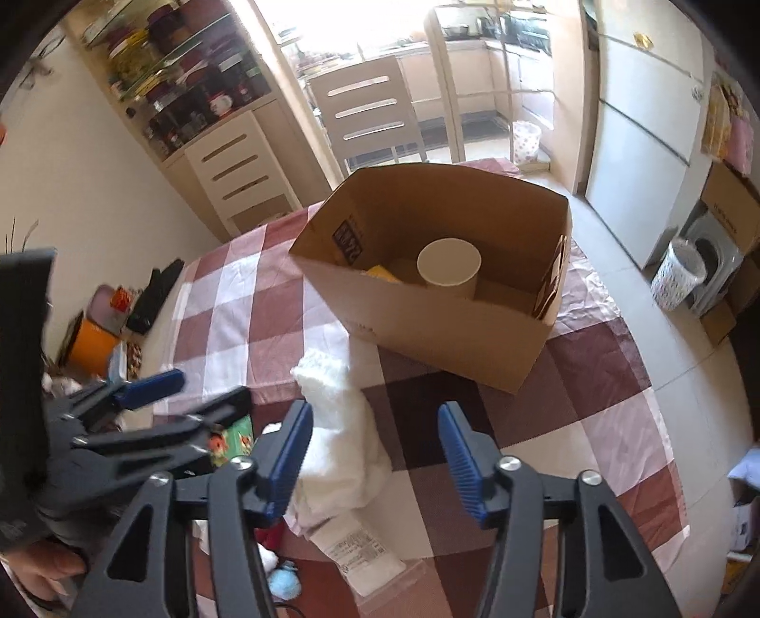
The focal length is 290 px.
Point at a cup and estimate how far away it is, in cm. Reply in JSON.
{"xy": [450, 262], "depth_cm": 30.9}
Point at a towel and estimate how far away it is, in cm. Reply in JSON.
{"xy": [346, 462], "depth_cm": 25.6}
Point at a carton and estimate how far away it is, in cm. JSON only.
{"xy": [381, 217], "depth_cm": 33.6}
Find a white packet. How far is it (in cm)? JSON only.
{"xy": [368, 565], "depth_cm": 23.5}
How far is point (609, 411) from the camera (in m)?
0.23
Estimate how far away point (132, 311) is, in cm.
58.7
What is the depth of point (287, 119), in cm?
88.4
